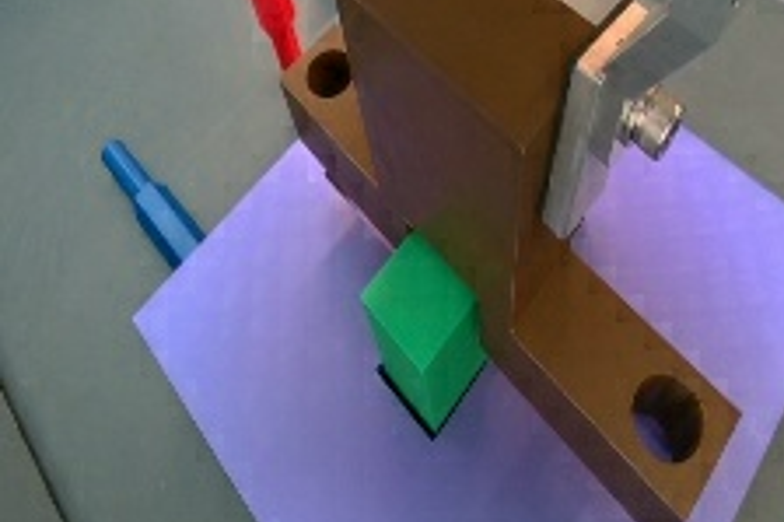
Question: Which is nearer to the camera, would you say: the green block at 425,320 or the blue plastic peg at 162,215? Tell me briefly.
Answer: The green block is closer to the camera.

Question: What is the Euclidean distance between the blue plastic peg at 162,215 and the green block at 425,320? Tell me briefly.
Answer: Estimated: 204 millimetres.

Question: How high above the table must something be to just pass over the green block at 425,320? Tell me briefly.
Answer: Its top is 109 millimetres up.

